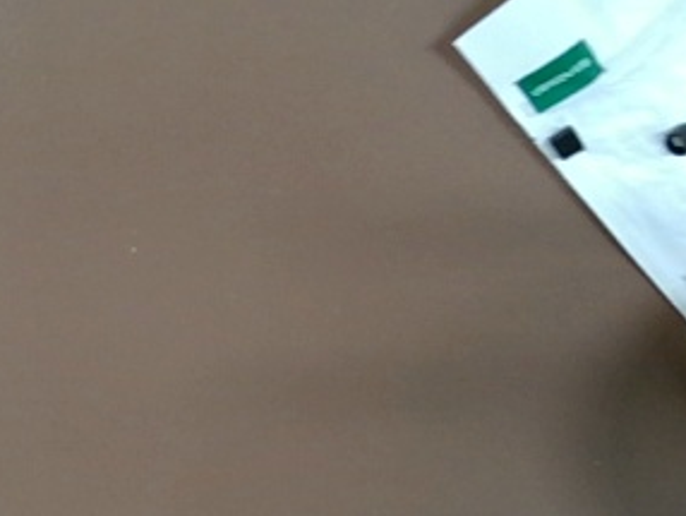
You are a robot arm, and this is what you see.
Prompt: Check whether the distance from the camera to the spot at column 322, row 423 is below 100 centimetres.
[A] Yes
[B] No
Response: A

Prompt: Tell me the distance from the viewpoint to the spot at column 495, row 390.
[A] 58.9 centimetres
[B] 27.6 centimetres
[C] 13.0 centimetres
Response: A

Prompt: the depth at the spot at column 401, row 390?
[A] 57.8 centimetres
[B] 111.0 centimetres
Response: A

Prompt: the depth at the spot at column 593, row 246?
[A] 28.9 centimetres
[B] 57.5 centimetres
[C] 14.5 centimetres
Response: B

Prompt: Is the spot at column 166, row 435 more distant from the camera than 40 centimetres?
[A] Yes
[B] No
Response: A

